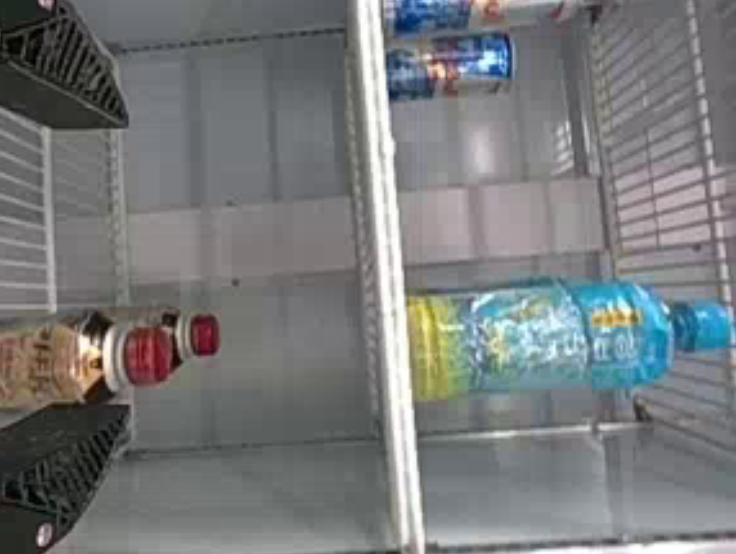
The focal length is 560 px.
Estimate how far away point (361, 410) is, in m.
0.650
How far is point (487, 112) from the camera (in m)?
0.666
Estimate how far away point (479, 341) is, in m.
0.335
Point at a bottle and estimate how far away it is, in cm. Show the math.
Location: (536, 336)
Opposite edges: (567, 284), (573, 384)
Size in the image = sqrt((573 - 567)**2 + (384 - 284)**2) = 100 px
Physical size ~ 6.2 cm
Depth = focal length * physical size / size in the image = 560 * 6.2 / 100 = 34.7 cm
